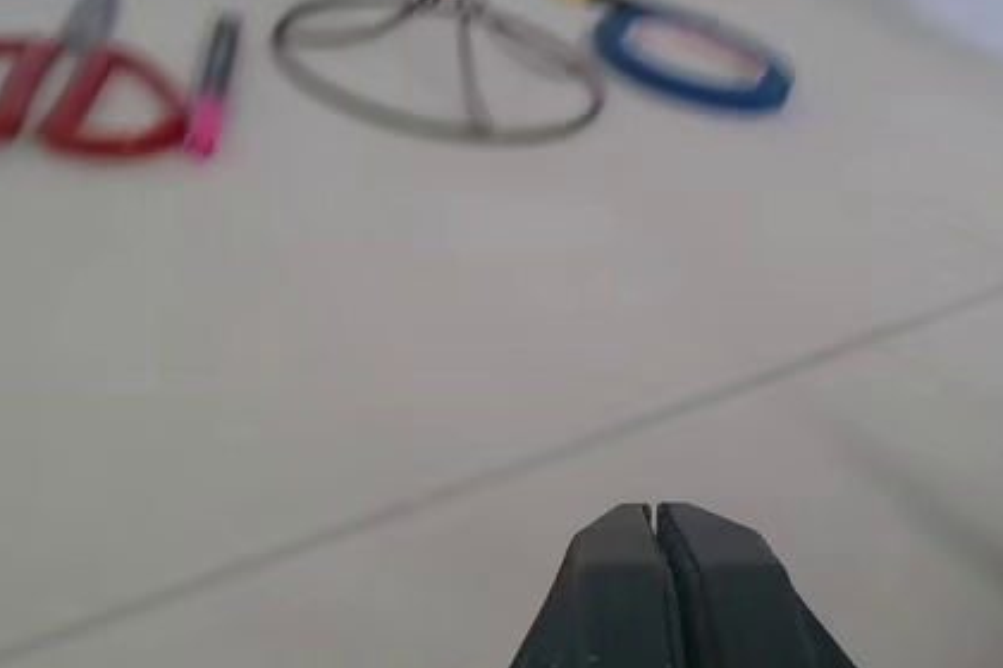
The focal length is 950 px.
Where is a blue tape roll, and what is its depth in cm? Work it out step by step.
Pixel: (765, 94)
Opposite edges: (595, 27), (788, 91)
Apparent span = sqrt((788 - 595)^2 + (91 - 27)^2) = 203 px
Actual span ≈ 11.6 cm
Depth = focal length * actual span / apparent span = 950 * 11.6 / 203 = 54.3 cm
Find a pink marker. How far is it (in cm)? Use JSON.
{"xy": [208, 110], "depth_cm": 36.3}
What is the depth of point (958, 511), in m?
0.295
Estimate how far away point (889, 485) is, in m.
0.299
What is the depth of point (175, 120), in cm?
35.4
